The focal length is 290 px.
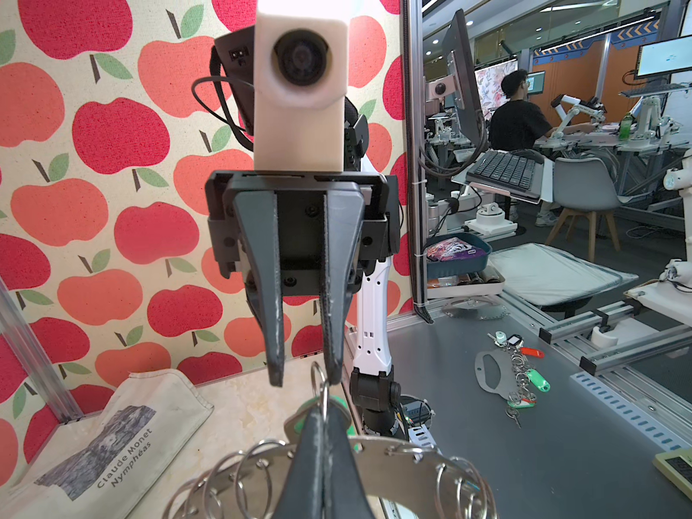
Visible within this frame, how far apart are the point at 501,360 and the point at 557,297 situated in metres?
0.535

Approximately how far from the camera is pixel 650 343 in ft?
2.335

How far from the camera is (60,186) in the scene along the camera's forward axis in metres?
0.573

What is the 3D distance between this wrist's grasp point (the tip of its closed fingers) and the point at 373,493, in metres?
0.280

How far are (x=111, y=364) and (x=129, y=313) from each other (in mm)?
158

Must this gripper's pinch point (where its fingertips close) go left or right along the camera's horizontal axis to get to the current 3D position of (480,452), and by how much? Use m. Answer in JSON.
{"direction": "right", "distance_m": 0.243}

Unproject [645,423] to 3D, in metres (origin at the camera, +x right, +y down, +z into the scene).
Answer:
(0.526, 0.270, 0.568)

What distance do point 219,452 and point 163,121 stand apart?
658 mm

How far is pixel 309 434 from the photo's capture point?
79 millimetres

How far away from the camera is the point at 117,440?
53.2 centimetres

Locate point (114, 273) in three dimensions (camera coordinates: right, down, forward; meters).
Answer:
(-0.562, 0.032, 0.660)

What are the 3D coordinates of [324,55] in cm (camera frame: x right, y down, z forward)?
(-0.9, -7.8, 11.7)

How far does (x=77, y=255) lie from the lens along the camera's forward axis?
626 millimetres

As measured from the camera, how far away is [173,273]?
69.7 centimetres

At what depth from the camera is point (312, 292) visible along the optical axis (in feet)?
0.581

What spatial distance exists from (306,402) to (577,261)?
49.17 inches

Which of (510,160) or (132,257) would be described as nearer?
(132,257)

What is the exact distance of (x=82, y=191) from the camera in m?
0.587

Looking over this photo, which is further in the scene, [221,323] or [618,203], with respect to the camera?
[618,203]

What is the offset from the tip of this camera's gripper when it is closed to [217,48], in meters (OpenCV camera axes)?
(-0.073, -0.173, 0.080)

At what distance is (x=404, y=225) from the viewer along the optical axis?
33.12 inches

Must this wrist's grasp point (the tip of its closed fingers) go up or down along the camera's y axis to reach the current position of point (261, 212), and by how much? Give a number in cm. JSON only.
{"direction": "up", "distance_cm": 7.0}

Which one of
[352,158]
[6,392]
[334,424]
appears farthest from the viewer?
[6,392]

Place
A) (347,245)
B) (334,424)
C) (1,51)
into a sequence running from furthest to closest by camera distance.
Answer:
1. (1,51)
2. (347,245)
3. (334,424)

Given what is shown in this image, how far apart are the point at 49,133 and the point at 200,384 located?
660 millimetres

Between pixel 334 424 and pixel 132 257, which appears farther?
pixel 132 257

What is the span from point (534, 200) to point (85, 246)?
98.6 centimetres
